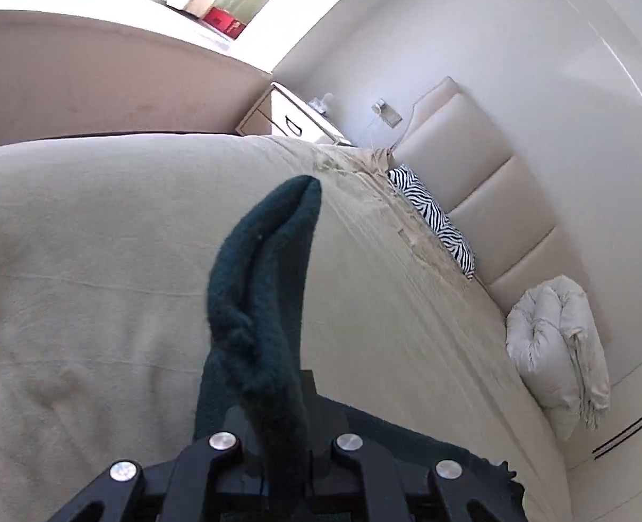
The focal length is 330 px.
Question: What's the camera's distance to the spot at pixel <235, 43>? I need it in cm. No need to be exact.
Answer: 153cm

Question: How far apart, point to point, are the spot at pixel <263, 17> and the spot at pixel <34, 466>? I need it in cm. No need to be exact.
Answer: 202cm

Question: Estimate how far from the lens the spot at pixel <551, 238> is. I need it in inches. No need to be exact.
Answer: 59in

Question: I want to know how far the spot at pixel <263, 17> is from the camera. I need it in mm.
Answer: 1444mm

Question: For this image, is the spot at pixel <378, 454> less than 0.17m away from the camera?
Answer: yes

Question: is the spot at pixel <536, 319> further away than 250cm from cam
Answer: no

